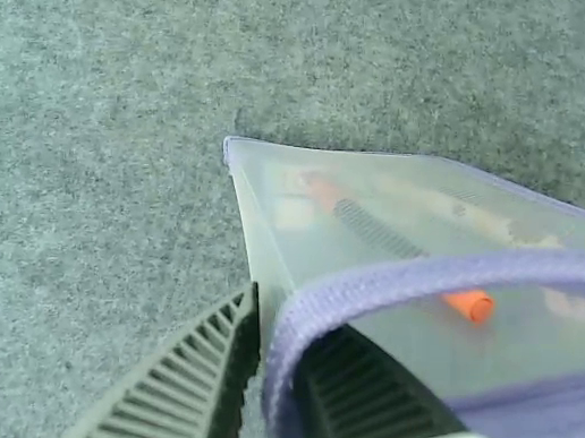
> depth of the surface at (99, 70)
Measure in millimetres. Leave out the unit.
296
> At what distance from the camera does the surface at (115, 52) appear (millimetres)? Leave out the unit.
298
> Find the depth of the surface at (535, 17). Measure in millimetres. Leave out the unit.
322
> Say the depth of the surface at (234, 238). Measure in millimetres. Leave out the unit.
291
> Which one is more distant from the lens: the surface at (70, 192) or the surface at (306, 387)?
surface at (70, 192)
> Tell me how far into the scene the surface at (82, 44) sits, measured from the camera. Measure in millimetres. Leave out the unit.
297
